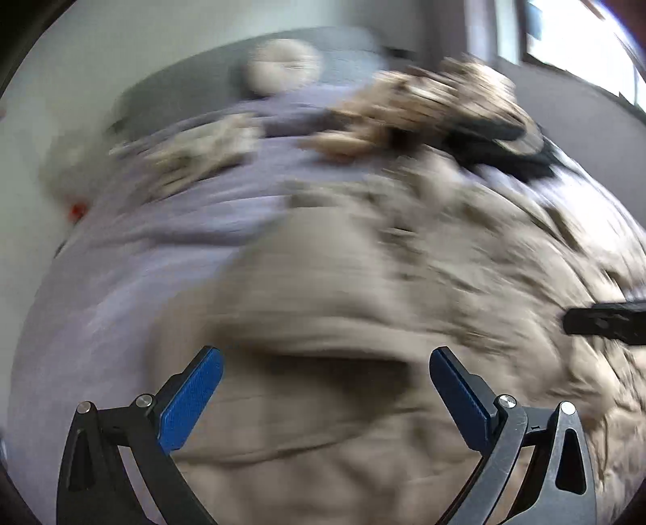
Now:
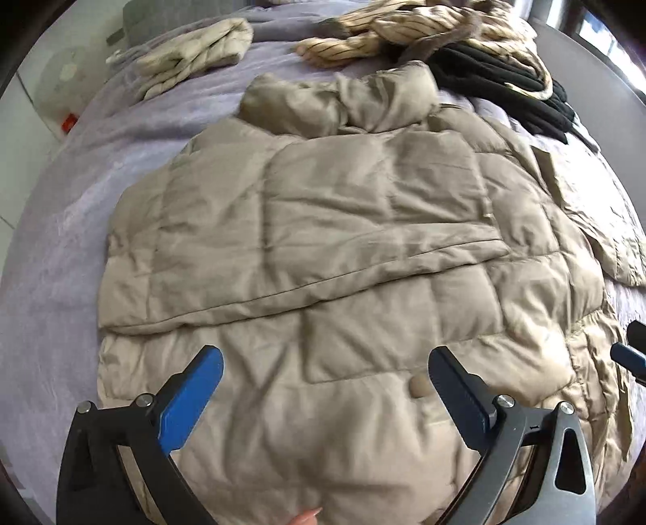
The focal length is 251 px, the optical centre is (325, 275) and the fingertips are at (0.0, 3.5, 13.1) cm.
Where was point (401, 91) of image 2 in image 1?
[432, 184]
